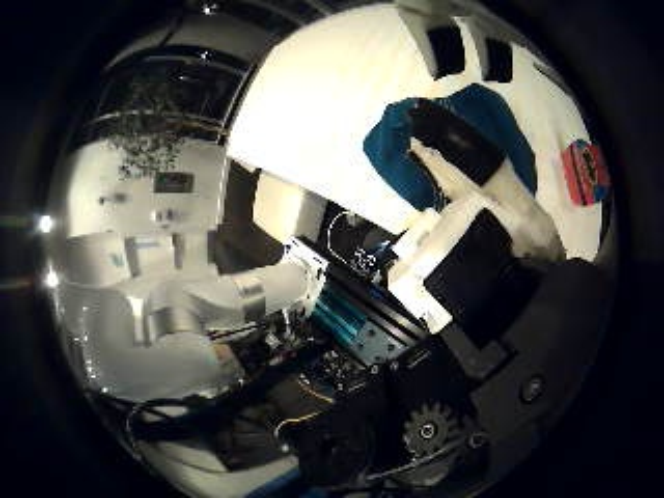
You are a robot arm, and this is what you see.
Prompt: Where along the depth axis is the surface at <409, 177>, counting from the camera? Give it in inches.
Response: 9.2 inches or so.

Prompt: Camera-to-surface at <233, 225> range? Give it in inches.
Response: I'd estimate 94.6 inches.

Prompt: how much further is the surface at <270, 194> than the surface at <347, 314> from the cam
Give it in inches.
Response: It's 30.8 inches deeper.

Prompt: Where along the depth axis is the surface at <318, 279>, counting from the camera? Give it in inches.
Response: Somewhere near 13.1 inches.

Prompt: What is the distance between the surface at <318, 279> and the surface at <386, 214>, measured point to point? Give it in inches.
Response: 7.7 inches or so.

